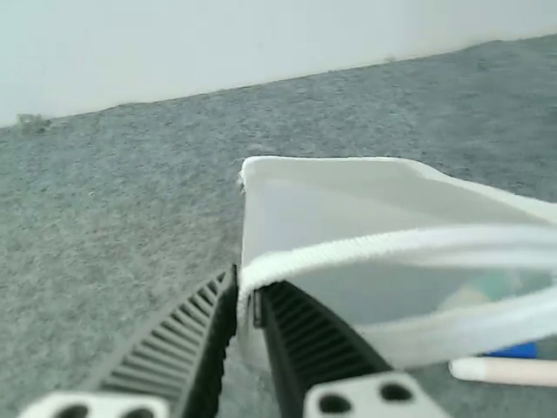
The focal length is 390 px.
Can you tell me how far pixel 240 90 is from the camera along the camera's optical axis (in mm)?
362

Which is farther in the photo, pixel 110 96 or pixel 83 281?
pixel 110 96

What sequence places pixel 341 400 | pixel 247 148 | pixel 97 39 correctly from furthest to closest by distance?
pixel 97 39, pixel 247 148, pixel 341 400

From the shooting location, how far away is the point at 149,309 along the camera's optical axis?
0.745ft

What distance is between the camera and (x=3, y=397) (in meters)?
0.203

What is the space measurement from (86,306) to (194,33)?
28.8cm

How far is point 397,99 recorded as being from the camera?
33.2cm

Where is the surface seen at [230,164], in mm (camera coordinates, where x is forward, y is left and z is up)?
(298, 36, 36)

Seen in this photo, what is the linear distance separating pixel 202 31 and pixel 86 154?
172 millimetres

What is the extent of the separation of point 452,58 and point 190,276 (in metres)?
0.306

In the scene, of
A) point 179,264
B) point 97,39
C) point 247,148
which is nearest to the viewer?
point 179,264

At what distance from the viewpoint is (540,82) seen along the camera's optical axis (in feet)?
1.079

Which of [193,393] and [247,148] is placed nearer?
[193,393]

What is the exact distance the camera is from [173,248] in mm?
254

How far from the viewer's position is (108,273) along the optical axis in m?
0.248

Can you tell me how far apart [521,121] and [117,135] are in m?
0.326

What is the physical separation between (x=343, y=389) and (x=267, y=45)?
0.398 metres

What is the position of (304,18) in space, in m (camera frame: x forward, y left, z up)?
(0.402, -0.027, 0.196)

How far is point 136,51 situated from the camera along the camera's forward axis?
403mm

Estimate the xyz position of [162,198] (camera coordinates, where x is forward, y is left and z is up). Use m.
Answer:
(0.284, 0.083, 0.010)

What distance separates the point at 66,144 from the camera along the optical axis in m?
0.337

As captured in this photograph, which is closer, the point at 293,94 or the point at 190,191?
the point at 190,191
